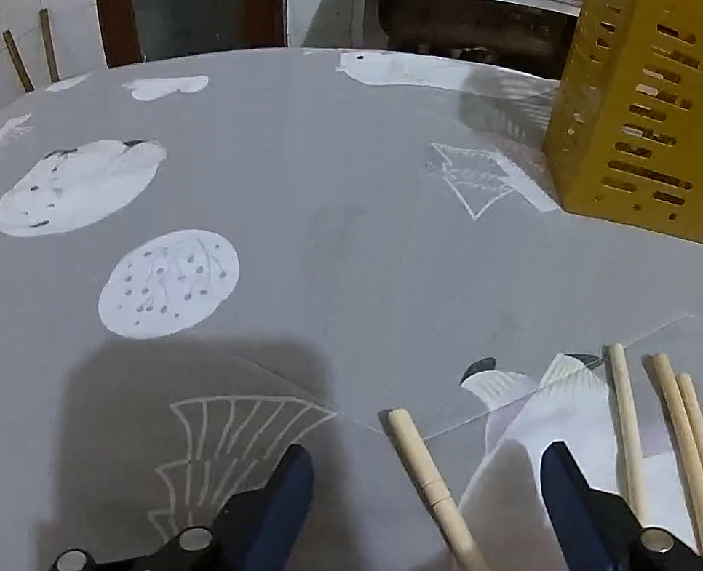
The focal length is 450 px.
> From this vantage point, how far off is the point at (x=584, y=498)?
The point at (x=584, y=498) sits about 3.0 inches away.
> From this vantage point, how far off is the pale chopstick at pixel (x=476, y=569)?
The pale chopstick at pixel (x=476, y=569) sits about 3.8 inches away.
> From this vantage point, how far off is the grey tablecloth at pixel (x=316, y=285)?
The grey tablecloth at pixel (x=316, y=285) sits about 6.6 inches away.
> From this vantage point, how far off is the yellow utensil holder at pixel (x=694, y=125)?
The yellow utensil holder at pixel (x=694, y=125) sits about 6.0 inches away.
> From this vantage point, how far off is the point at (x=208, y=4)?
The point at (x=208, y=4) sits about 47.9 inches away.
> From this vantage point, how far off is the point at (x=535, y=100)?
The point at (x=535, y=100) sits about 11.3 inches away.
